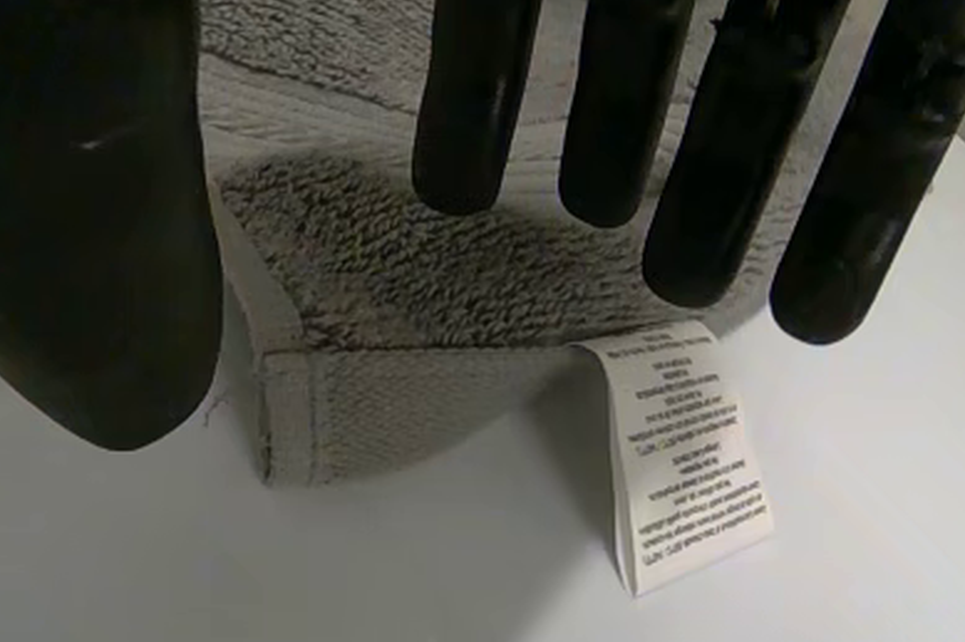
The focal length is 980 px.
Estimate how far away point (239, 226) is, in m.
0.154
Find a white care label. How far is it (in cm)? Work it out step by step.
Position in the image: (685, 462)
Endpoints: (642, 330), (701, 566)
Size in the image = √((701 − 642)² + (566 − 330)²) = 243 px
Real size ≈ 4.4 cm
Depth = focal length × real size ÷ size in the image = 980 × 4.4 ÷ 243 = 17.7 cm
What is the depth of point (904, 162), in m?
0.122
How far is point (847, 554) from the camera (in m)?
0.207
